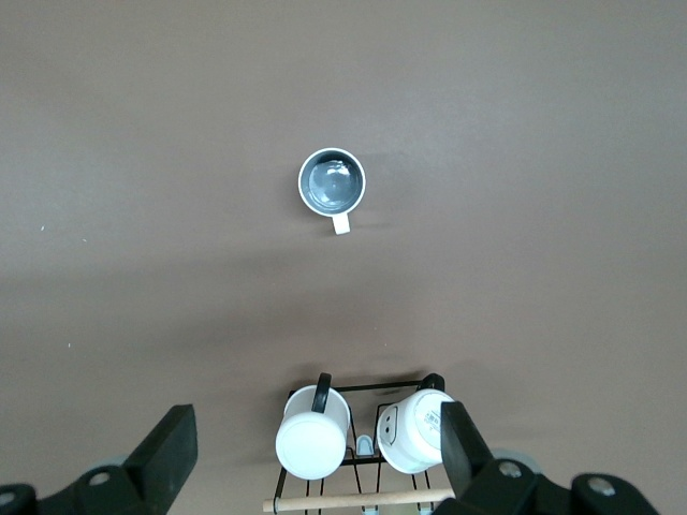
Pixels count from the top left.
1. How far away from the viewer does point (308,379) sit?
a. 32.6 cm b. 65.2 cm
b.
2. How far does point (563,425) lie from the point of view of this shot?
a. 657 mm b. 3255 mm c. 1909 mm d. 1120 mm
a.
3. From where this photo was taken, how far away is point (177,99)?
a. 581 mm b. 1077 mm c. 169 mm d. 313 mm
a.
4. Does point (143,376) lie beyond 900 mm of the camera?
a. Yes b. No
b.
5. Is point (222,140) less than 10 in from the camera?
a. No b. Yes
a.
